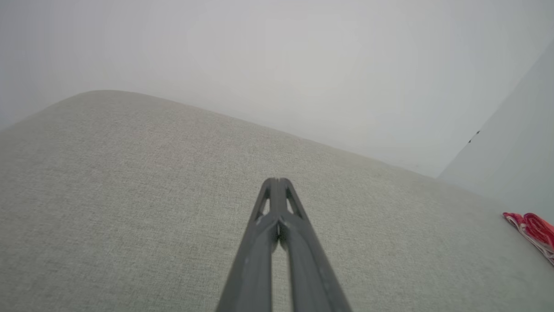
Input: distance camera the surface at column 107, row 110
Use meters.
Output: 0.324 meters
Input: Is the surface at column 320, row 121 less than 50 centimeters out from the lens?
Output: No
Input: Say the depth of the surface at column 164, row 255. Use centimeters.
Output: 18.4 centimeters
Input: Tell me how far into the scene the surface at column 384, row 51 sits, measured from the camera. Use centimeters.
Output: 52.4 centimeters
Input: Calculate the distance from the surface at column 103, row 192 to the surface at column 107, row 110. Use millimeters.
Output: 174 millimeters
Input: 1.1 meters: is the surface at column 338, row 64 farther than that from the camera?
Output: No
